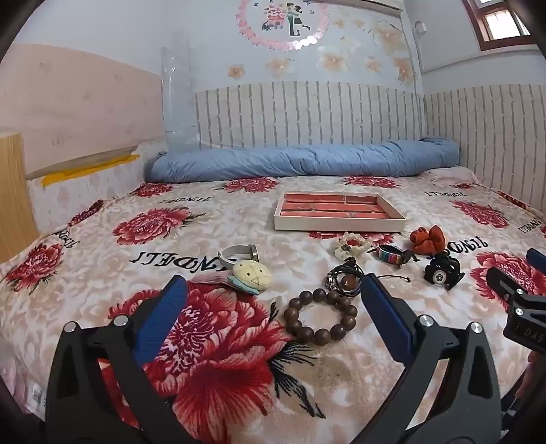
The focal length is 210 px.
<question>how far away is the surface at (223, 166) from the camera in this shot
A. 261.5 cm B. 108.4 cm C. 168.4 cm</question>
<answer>B</answer>
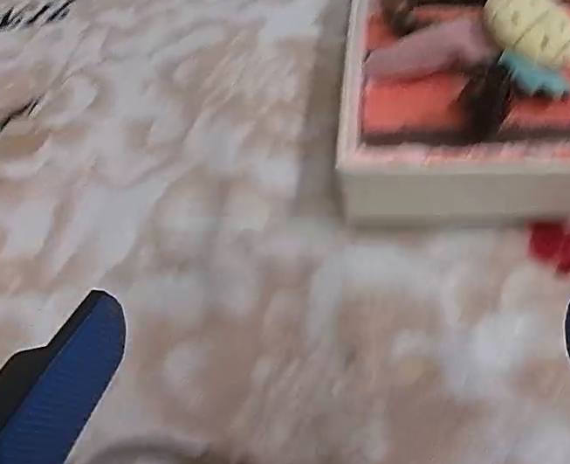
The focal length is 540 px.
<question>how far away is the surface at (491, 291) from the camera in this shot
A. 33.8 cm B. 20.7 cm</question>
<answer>B</answer>
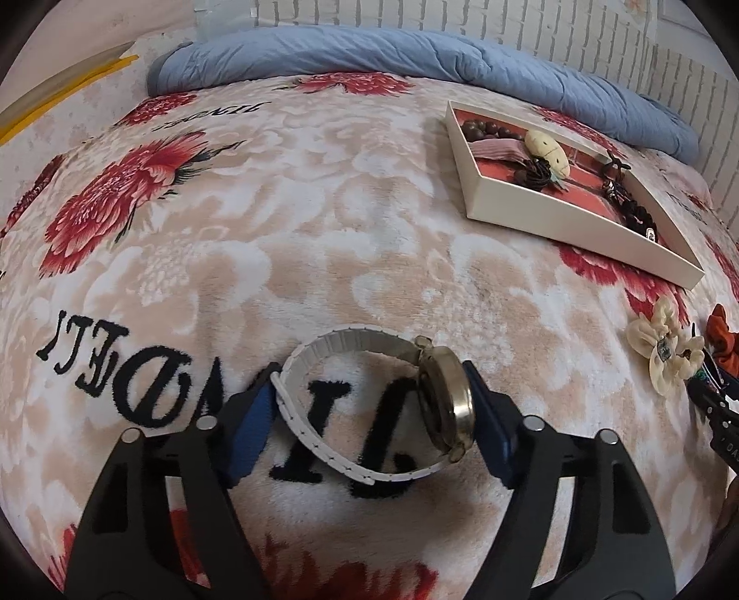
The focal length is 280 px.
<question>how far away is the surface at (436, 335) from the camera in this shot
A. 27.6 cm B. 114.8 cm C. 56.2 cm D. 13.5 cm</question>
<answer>D</answer>
